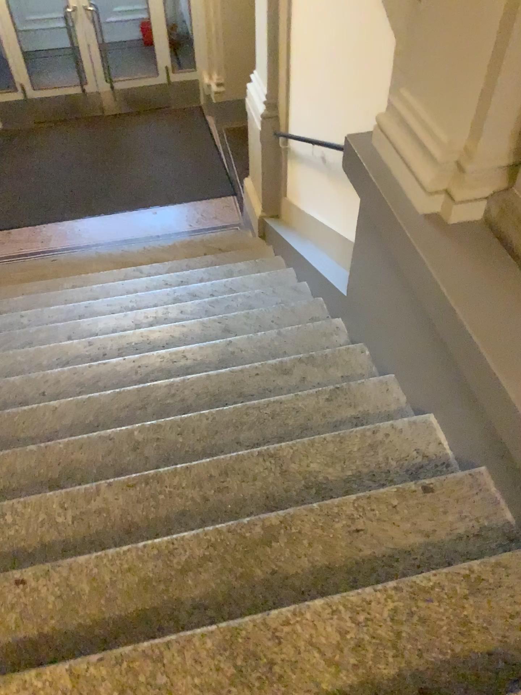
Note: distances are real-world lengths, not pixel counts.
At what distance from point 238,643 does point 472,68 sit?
1769mm

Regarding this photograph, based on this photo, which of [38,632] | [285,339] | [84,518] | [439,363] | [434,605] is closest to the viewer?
[434,605]

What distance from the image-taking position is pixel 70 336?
350 centimetres

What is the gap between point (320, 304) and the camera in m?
3.57

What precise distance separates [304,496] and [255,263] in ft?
9.29

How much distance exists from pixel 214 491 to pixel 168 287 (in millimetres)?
2438

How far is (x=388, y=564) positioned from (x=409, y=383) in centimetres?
89

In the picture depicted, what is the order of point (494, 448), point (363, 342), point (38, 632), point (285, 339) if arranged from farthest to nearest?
point (285, 339), point (363, 342), point (494, 448), point (38, 632)

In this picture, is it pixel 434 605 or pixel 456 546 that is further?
pixel 456 546

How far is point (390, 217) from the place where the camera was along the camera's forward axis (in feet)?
7.02

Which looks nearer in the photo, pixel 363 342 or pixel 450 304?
pixel 450 304

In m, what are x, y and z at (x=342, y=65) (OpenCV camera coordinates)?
(0.43, -1.44, 3.01)

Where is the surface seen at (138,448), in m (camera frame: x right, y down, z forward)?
(-0.49, 0.44, 2.33)

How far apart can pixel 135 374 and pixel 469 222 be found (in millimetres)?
1741

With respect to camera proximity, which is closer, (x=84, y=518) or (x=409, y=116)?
(x=84, y=518)

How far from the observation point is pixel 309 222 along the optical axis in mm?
3936

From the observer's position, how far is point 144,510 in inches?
78.4

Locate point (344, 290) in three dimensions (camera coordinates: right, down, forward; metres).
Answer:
(0.47, -0.27, 3.15)

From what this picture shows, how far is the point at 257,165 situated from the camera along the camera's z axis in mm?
4816

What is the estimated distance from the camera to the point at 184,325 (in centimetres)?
348

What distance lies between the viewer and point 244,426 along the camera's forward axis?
240 cm

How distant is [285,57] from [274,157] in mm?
785

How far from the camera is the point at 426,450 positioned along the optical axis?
2.12 m
